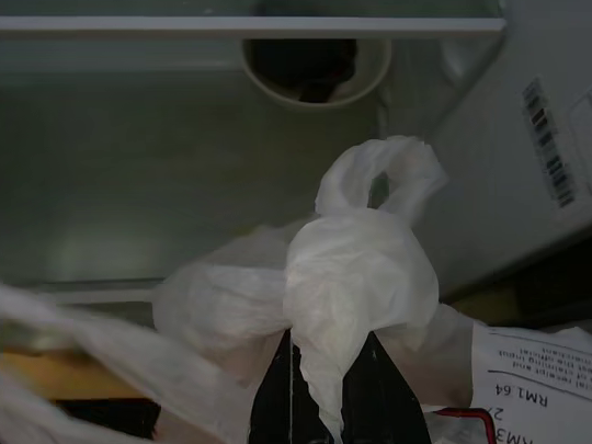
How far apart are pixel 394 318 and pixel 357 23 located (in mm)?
205

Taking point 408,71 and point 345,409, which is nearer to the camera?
point 345,409

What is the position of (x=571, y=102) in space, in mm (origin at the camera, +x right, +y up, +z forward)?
(138, 60, 225)

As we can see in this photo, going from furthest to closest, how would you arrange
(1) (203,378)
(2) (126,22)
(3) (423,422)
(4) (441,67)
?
(4) (441,67)
(2) (126,22)
(1) (203,378)
(3) (423,422)

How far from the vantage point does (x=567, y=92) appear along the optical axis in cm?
22.7

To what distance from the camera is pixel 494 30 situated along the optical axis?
0.868 feet

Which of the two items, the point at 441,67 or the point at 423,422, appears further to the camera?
the point at 441,67

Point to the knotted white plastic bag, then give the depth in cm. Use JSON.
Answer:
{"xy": [355, 265], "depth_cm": 9.0}

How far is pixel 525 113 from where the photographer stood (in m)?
0.26

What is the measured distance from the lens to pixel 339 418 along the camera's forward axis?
73 millimetres

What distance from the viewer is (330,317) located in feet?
0.27

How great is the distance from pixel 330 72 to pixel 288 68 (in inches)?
1.67

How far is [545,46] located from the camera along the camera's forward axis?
0.792ft

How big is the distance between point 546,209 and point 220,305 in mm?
209

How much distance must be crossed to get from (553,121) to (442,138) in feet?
0.39

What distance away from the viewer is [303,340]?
0.263 ft

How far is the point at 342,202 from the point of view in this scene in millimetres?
109

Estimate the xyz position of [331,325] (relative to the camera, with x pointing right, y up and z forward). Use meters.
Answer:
(0.006, -0.019, 0.080)
